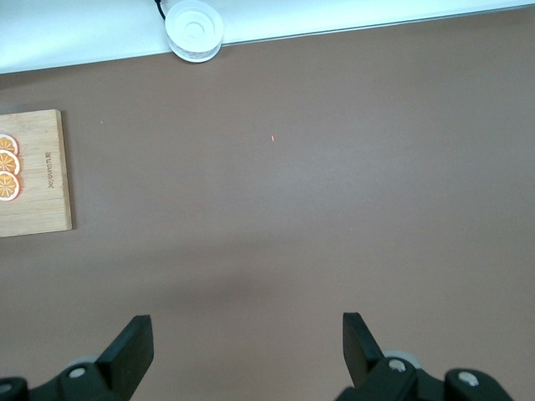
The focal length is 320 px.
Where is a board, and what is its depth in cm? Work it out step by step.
Position in the image: (38, 209)
Opposite edges: (24, 113), (36, 233)
Apparent span = √((36 - 24)² + (233 - 113)²) = 121 px
True span ≈ 23.6 cm
Distance = focal length · true span / apparent span = 320 · 23.6 / 121 = 62.4 cm
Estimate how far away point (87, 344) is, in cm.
63.3
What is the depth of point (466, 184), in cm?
61.7
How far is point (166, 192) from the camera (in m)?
0.634
